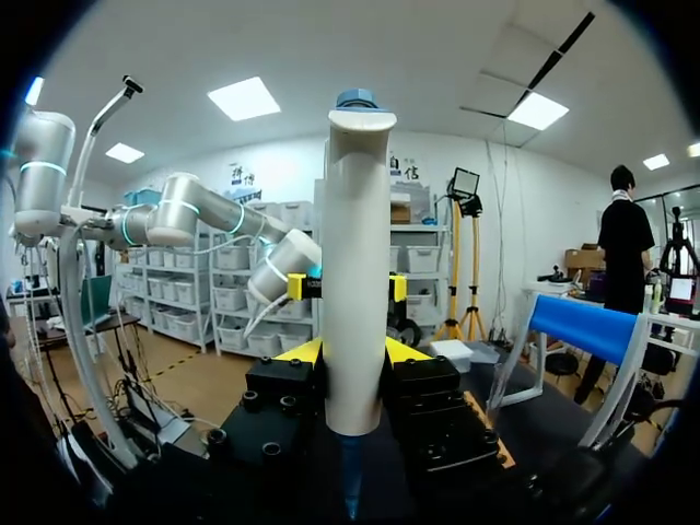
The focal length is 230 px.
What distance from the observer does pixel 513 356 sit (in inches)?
14.49

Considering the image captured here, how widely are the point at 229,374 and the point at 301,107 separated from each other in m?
2.721

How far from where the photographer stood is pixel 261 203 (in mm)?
2034

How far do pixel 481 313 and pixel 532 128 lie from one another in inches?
92.72

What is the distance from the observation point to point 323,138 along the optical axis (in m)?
2.542

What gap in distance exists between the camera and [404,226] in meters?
1.929

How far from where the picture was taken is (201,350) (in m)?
2.048

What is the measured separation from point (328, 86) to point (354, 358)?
227.8 centimetres

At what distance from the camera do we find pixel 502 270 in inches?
91.77

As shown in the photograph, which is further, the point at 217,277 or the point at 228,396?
the point at 217,277

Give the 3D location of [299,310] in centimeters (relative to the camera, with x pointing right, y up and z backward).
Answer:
(-48.6, -47.7, -195.1)

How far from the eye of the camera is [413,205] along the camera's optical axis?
2.435 m

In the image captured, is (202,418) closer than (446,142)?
Yes

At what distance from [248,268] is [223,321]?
749 millimetres

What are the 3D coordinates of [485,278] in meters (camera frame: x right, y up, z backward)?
(1.503, -0.261, -2.349)

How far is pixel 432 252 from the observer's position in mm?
1906

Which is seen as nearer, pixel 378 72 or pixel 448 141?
pixel 378 72

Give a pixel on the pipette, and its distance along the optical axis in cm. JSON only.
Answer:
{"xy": [356, 275], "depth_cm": 7.5}
